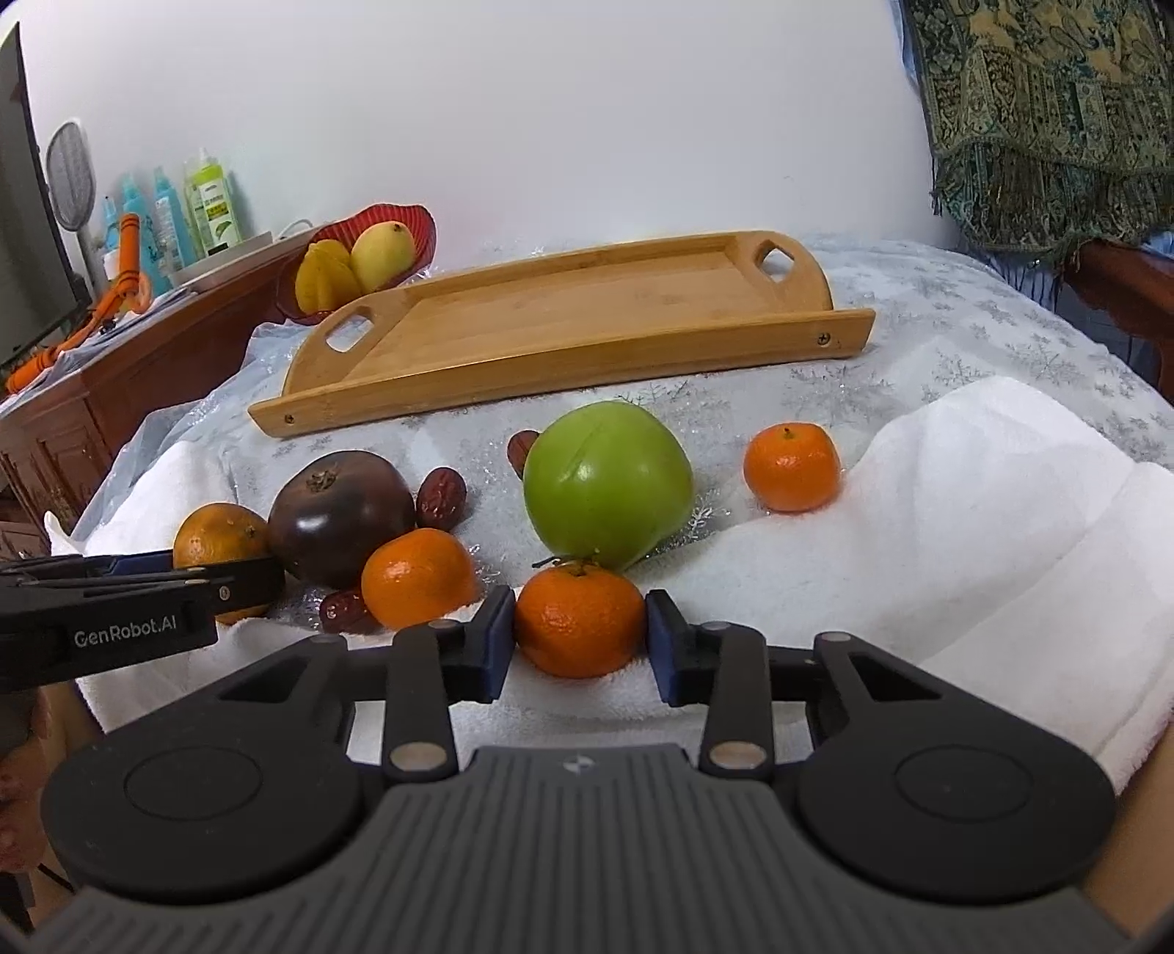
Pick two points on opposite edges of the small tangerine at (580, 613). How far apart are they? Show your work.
Actual size ≈ 3.1 cm
Endpoints: (580, 561), (580, 679)
Size in the image = 679 - 561 = 118 px
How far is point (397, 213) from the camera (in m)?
0.640
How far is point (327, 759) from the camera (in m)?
0.053
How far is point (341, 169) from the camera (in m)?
0.724
